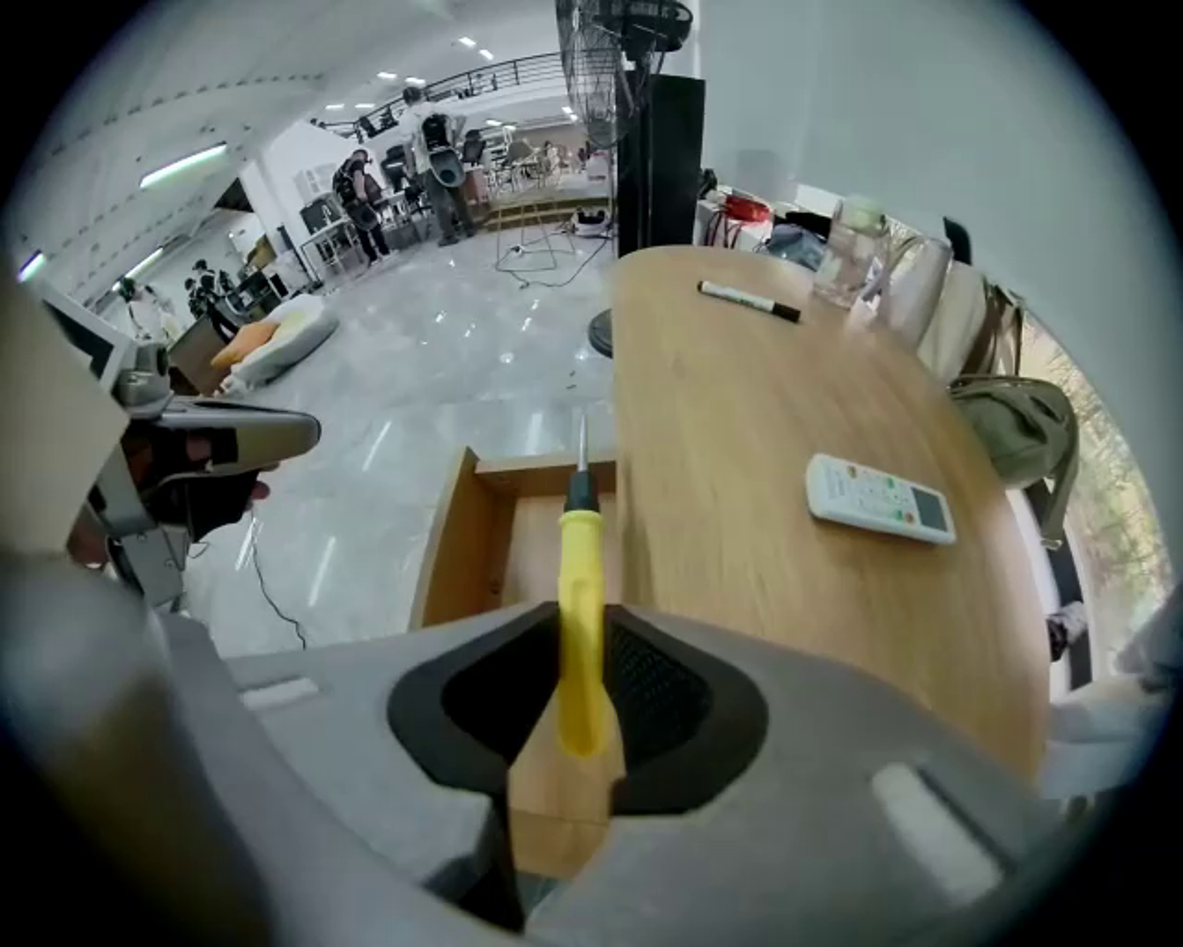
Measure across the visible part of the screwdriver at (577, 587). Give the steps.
True span: about 1.9 cm
Opposite edges: (559, 588), (605, 587)
Span in the image = sqrt((605 - 559)^2 + (588 - 587)^2) = 46 px
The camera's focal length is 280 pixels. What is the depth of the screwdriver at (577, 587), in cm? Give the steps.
Depth = focal length * true span / span in the image = 280 * 1.9 / 46 = 11.6 cm
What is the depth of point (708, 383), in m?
0.235
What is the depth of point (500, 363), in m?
1.029
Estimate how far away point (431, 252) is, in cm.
242.1
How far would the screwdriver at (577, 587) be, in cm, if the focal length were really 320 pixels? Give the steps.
Depth = focal length * true span / span in the image = 320 * 1.9 / 46 = 13.2 cm
